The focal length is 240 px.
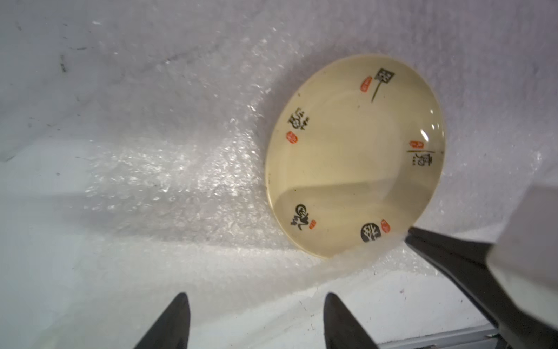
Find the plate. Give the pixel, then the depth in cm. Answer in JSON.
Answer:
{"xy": [354, 155], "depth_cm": 20.5}

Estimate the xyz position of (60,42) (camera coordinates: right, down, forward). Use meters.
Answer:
(-0.136, -0.077, 0.135)

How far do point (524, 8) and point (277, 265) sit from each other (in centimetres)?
29.3

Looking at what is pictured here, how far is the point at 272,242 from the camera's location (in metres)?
0.205

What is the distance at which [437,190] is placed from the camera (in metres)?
0.238

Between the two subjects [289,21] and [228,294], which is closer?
[289,21]

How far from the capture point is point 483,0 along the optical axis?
0.203 metres

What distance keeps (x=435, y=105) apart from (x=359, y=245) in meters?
0.129

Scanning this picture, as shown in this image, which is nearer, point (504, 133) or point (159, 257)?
point (159, 257)

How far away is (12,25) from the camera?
5.00 inches

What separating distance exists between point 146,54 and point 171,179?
81 mm

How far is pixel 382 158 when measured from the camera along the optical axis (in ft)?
0.699

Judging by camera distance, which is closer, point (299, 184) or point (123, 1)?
point (123, 1)

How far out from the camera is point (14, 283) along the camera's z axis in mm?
160

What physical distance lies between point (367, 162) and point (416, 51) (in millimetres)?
90

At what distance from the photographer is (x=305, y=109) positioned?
0.184 m

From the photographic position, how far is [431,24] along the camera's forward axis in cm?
19.6

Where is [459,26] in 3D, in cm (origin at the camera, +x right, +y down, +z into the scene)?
(14.6, -11.2, 20.2)
